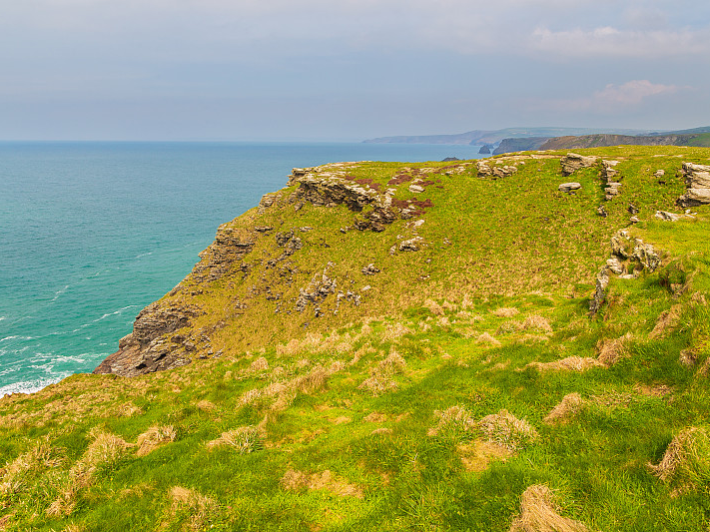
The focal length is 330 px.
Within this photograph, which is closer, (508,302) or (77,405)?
(77,405)

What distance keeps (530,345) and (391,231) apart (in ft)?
127

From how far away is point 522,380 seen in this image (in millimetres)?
12714

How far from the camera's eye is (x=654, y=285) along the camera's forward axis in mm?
16467

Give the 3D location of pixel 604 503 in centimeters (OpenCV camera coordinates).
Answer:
(535, 509, 693)

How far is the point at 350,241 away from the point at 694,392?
47.4 metres

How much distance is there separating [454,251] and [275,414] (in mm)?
38402

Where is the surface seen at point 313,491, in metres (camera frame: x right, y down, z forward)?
(-1.16, 6.30, 9.10)

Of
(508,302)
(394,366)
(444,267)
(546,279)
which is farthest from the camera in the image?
(444,267)

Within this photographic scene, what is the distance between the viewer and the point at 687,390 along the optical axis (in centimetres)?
912

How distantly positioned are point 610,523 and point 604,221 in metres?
46.2

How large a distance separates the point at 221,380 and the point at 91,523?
11400 millimetres

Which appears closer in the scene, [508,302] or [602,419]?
[602,419]

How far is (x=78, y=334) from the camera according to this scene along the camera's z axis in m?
59.9

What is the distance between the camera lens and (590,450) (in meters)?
8.53

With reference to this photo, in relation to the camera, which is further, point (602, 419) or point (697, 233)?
point (697, 233)

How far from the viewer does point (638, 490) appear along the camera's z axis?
7080 mm

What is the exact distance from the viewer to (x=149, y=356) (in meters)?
45.8

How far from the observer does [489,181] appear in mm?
59599

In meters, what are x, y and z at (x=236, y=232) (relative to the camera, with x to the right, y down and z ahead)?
(-22.60, -6.50, 62.19)

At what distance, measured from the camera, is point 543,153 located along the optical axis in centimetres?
6903

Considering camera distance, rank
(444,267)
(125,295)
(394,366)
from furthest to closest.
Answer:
(125,295), (444,267), (394,366)

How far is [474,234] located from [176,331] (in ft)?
154
